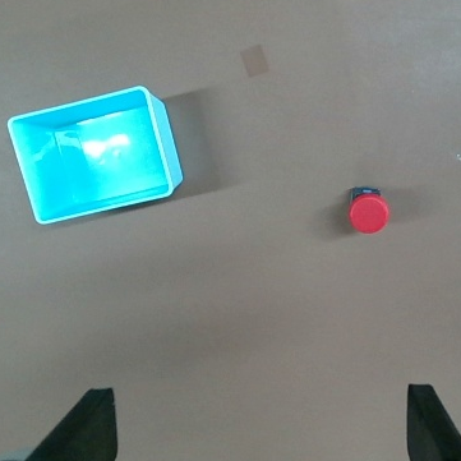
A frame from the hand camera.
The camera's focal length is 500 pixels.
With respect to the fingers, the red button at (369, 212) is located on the right.
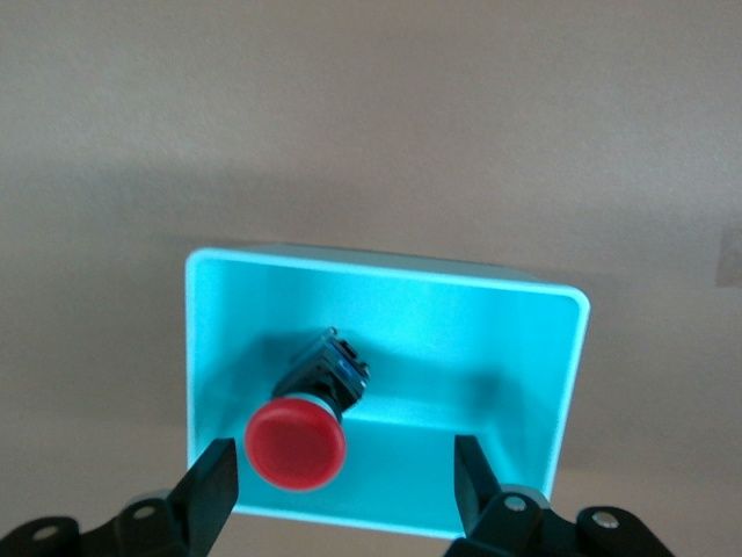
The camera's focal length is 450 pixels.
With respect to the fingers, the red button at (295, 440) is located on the left.
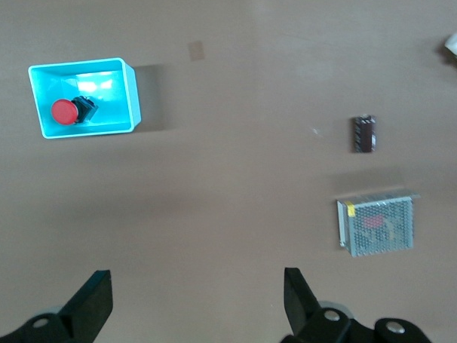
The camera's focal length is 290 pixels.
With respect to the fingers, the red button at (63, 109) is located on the left.
